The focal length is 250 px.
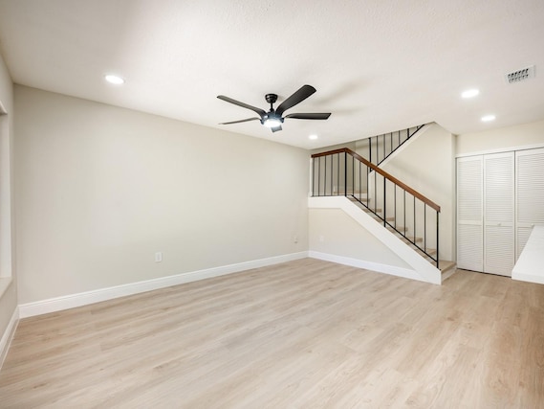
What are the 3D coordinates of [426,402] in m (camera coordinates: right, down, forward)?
(0.92, 1.18, 1.45)

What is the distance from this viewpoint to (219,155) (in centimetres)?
403

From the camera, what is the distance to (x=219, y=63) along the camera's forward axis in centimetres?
217

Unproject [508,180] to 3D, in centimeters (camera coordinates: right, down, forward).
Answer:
(375, -38, 384)

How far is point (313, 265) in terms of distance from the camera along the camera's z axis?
4.65m

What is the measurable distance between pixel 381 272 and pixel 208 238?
2937 mm

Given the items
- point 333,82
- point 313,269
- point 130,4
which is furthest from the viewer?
point 313,269

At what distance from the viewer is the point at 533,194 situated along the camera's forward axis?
3.63m

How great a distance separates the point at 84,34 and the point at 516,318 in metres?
4.64

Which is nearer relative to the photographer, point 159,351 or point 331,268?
point 159,351

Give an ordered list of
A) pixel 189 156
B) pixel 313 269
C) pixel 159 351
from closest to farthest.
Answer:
pixel 159 351, pixel 189 156, pixel 313 269

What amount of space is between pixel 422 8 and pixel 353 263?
388 cm

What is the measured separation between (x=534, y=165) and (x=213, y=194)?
4.91 m

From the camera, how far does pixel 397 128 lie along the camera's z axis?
4033mm

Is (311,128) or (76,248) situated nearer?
(76,248)

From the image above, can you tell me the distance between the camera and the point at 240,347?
2.05m

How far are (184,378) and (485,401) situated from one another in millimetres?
1888

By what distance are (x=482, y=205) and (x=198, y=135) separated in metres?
4.79

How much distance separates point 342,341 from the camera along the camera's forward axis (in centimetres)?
211

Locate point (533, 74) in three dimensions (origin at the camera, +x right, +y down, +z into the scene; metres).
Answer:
(2.45, -1.21, 2.26)

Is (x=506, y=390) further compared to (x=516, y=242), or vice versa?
(x=516, y=242)

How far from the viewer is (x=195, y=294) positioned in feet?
10.5

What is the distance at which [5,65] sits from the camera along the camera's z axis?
2.17 meters
